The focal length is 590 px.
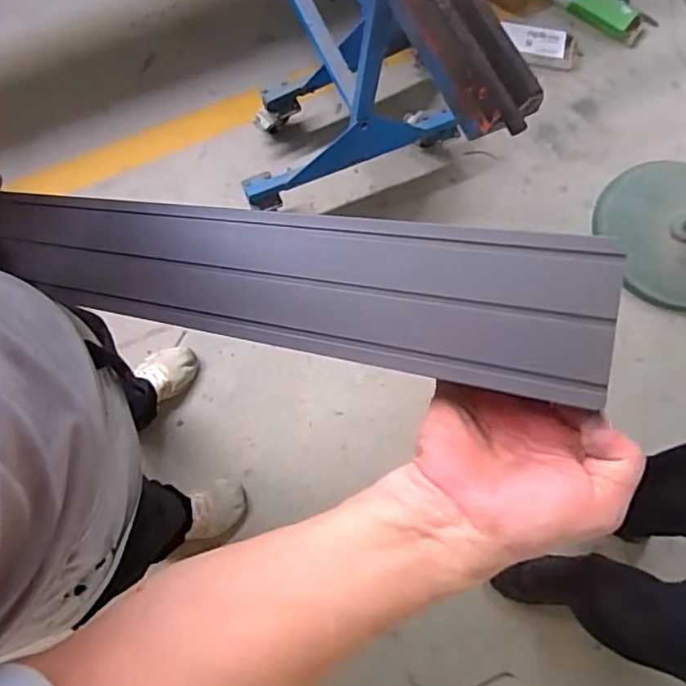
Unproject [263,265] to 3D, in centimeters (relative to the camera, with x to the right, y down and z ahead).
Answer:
(-5.7, -5.5, 41.4)

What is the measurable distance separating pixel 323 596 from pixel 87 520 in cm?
25.6

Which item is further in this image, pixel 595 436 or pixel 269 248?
pixel 269 248

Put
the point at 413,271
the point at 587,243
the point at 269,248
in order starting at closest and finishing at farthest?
the point at 587,243 → the point at 413,271 → the point at 269,248

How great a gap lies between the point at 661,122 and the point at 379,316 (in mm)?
1776

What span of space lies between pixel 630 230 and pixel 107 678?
165.7 centimetres

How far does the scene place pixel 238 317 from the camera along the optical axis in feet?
1.364

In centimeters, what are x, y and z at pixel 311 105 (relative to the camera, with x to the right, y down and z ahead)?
(-9.1, -69.2, 165.9)

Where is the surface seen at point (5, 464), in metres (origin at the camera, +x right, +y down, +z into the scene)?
(-0.188, 0.067, 0.321)

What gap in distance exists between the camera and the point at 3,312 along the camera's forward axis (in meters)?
0.374

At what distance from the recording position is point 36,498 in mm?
367

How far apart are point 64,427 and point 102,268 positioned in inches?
5.48

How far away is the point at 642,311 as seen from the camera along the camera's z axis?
1.657 metres

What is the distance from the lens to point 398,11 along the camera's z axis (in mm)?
892

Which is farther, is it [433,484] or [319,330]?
[319,330]

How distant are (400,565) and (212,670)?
0.111 m

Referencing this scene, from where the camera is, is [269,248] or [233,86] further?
[233,86]

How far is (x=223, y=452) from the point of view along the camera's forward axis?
1456 mm

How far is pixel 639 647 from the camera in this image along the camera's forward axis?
42.64 inches

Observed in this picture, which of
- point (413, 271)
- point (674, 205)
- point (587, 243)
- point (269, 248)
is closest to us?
point (587, 243)

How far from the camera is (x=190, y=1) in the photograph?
1.820 metres

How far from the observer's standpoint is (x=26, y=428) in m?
0.351

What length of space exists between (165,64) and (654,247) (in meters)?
1.523
